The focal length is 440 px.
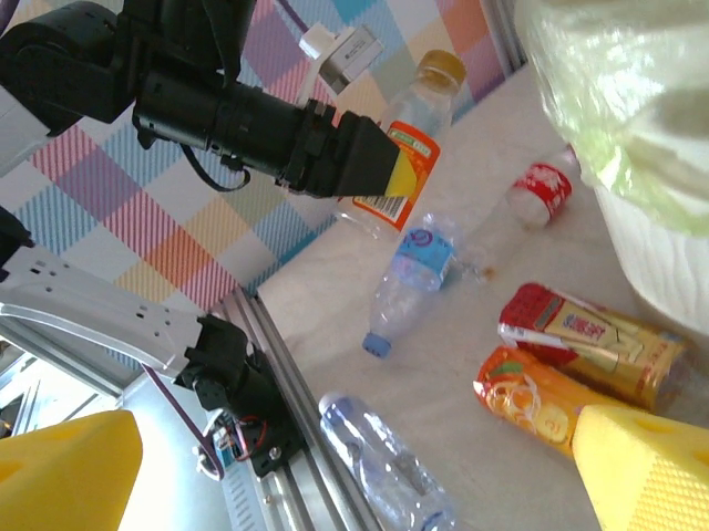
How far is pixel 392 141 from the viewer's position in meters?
0.30

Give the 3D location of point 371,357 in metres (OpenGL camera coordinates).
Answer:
(0.028, -0.113, -0.543)

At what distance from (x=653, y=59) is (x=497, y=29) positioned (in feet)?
2.58

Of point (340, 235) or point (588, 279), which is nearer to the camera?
point (588, 279)

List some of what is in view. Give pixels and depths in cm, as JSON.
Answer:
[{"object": "red-labelled bottle", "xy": [537, 194], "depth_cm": 50.8}]

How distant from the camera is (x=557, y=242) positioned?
1.674ft

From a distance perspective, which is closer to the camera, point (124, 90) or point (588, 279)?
point (124, 90)

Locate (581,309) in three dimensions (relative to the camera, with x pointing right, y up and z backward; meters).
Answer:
(0.197, -0.036, -0.368)

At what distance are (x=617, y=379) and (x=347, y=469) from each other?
0.28 m

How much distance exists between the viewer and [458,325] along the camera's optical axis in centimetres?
50.7

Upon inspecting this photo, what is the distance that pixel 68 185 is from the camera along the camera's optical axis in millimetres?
653

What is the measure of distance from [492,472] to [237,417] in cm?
31.1

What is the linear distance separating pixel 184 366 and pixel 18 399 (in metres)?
0.87

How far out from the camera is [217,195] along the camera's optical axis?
0.76 metres

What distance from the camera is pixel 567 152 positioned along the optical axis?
1.864 ft

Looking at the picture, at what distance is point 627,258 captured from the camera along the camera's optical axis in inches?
12.97

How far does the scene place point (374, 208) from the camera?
333 millimetres

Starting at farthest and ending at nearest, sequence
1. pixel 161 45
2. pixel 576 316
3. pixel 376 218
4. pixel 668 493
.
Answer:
pixel 576 316, pixel 376 218, pixel 161 45, pixel 668 493
